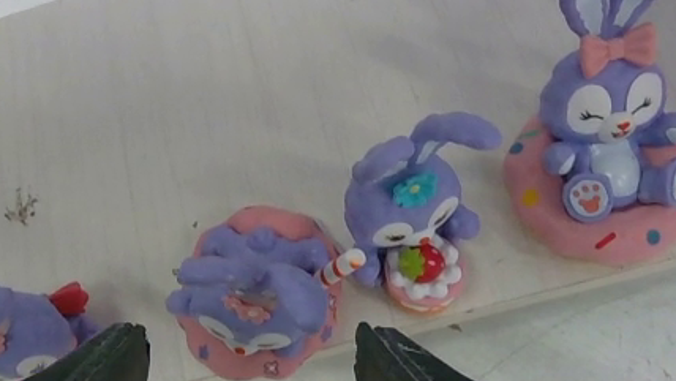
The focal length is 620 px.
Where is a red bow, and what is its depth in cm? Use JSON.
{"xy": [638, 46], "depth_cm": 18.3}
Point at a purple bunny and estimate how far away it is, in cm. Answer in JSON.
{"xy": [602, 111], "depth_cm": 19.0}
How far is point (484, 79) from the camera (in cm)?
24.9
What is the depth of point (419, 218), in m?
0.186
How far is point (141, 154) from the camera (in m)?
0.266
